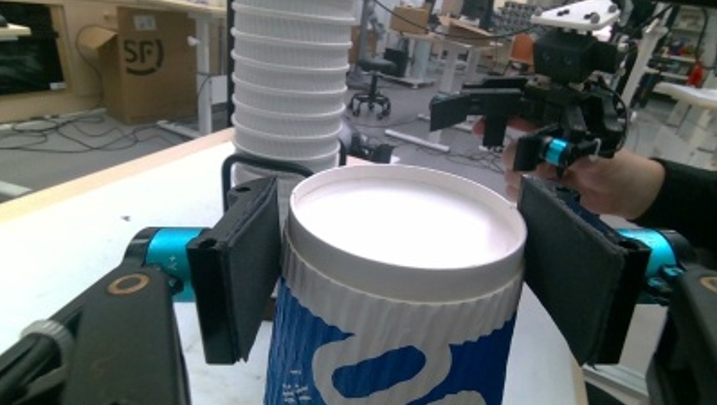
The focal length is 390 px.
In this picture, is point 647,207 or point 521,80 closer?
point 521,80

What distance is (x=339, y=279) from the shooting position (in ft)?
0.254

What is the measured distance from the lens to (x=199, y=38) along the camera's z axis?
200.4 cm

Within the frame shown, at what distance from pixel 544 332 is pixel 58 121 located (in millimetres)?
2764

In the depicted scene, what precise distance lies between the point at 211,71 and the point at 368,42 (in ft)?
7.137

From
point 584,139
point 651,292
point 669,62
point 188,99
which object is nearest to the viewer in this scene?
point 651,292

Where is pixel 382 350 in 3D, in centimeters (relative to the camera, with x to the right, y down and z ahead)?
(0.5, 2.9, 7.8)

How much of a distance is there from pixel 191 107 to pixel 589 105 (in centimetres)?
269.5

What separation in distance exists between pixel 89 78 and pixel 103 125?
363 mm

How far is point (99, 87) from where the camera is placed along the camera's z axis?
2.472 meters

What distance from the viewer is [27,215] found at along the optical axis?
386 millimetres

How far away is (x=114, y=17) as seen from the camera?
2433 mm

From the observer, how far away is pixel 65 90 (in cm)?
232.9

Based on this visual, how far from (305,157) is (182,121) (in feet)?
8.384

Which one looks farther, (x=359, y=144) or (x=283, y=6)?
(x=359, y=144)

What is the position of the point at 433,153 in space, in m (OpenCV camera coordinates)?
(0.524, -0.341, 2.736)

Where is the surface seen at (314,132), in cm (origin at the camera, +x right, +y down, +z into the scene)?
(-2.9, -4.7, 25.9)

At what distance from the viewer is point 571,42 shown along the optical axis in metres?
0.271

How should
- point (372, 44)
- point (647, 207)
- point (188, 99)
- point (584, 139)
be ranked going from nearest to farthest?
point (584, 139) → point (647, 207) → point (188, 99) → point (372, 44)

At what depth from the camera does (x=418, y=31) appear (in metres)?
2.482

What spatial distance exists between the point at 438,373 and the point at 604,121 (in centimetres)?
24.0

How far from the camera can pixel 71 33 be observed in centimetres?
226.0

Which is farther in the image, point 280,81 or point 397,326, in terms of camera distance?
point 280,81
